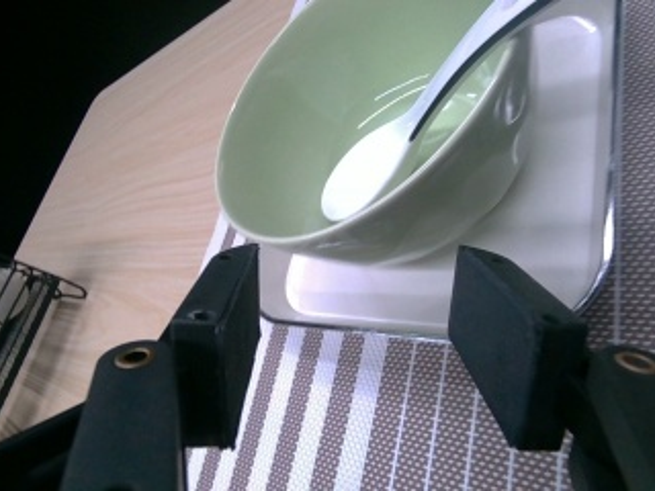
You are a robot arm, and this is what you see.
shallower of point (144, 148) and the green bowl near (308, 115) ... The green bowl near (308, 115).
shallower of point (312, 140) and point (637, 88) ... Point (637, 88).
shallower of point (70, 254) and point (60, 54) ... Point (70, 254).
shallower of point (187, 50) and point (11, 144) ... Point (187, 50).
